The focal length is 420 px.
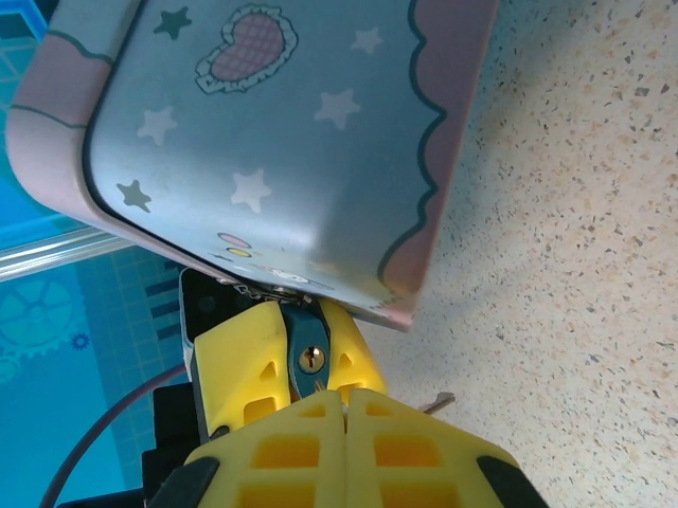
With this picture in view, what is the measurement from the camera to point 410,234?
0.06 m

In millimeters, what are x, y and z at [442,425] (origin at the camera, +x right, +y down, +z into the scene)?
(18, 30, 73)

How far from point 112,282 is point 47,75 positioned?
0.80 meters

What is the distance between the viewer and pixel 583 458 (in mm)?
232

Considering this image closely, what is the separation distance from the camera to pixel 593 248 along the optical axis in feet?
0.60

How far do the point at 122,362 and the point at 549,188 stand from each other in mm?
746

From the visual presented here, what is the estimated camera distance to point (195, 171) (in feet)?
0.21

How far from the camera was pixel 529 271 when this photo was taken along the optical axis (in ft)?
0.74

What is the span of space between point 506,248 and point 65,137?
22.3cm

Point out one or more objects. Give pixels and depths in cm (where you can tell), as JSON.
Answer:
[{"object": "tin", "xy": [275, 138], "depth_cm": 6.3}, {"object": "key", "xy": [438, 402]}, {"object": "padlock", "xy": [309, 360], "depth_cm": 12.3}]

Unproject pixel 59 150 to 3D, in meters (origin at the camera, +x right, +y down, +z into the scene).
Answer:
(-0.046, -0.018, 0.067)

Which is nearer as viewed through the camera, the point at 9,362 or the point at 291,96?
the point at 291,96

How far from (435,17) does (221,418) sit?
112 millimetres

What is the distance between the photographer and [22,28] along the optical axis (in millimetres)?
416

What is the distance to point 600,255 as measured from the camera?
181 mm

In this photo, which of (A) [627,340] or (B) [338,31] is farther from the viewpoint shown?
(A) [627,340]

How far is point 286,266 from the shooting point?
8.0 centimetres
